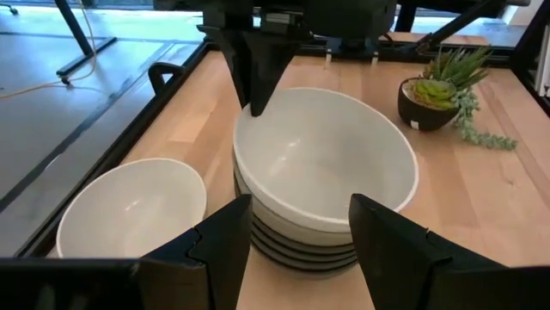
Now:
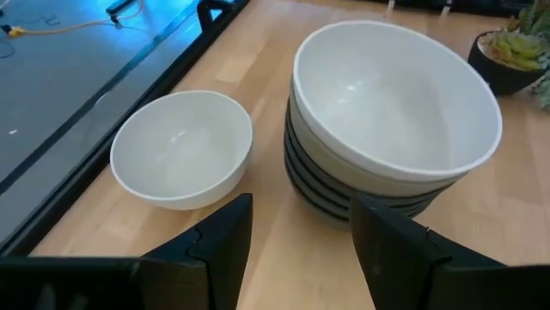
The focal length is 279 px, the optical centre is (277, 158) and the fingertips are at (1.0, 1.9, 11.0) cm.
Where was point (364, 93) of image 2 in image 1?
[304, 148]
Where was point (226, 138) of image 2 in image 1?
[182, 202]
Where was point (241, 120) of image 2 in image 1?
[194, 184]
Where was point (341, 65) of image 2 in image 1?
[282, 128]
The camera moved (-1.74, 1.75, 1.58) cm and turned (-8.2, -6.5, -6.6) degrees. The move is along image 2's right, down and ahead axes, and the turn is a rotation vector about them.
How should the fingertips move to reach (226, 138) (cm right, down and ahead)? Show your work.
Match in image 1: (182, 202)
Lens distortion: small
Without the rotation = (182, 202) rotated by (8.2, 6.5, 6.6) degrees = (215, 152)
Shift in y = 152 − 138 = 14 px
Pixels from centre = 152 − 158 = -6 px
Depth = (focal length × move down − pixels from centre × move ahead) / shift = (279 × 1.75 − (-6) × 1.58) / 14 = (488.25 − (-9.48)) / 14 = 497.73 / 14 = 35.6 cm
Right of the camera = (x − centre x) × depth / focal length = (226 − 277) × 35.6 / 279 = -6.5 cm
Down from the camera = (y − centre y) × depth / focal length = (138 − 158) × 35.6 / 279 = -2.6 cm
From the fingertips = (right, down, depth) − fingertips = (-6.5, -2.6, 35.6) − (1.0, 1.9, 11.0) = (-7.5, -4.5, 24.6) cm
Would the fingertips close on that exact spot? no
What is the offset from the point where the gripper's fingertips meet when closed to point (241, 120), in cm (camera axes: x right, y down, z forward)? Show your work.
Match in image 1: (194, 184)
Lens distortion: small
Without the rotation = (194, 184) rotated by (8.2, 6.5, 6.6) degrees = (227, 136)
Shift in y = 136 − 120 = 16 px
Pixels from centre = 136 − 158 = -22 px
Depth = (focal length × move down − pixels from centre × move ahead) / shift = (279 × 1.75 − (-22) × 1.58) / 16 = (488.25 − (-34.76)) / 16 = 523.01 / 16 = 32.7 cm
Right of the camera = (x − centre x) × depth / focal length = (241 − 277) × 32.7 / 279 = -4.2 cm
Down from the camera = (y − centre y) × depth / focal length = (120 − 158) × 32.7 / 279 = -4.5 cm
From the fingertips = (right, down, depth) − fingertips = (-4.2, -4.5, 32.7) − (1.0, 1.9, 11.0) = (-5.2, -6.4, 21.7) cm
Would the fingertips close on that exact spot? no
